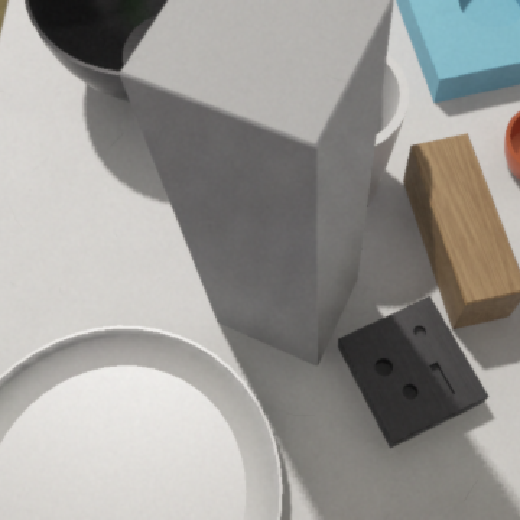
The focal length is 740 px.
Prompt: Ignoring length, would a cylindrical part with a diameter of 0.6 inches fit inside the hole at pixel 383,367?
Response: no

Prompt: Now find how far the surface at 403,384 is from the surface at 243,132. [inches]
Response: about 9.3 inches

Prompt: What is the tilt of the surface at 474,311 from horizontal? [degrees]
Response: about 90°

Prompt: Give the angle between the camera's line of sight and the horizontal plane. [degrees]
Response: about 66°

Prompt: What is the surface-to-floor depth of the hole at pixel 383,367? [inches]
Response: about 0.4 inches

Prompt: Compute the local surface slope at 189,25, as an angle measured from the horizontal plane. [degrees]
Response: about 0°

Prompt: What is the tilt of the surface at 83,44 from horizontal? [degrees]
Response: about 52°

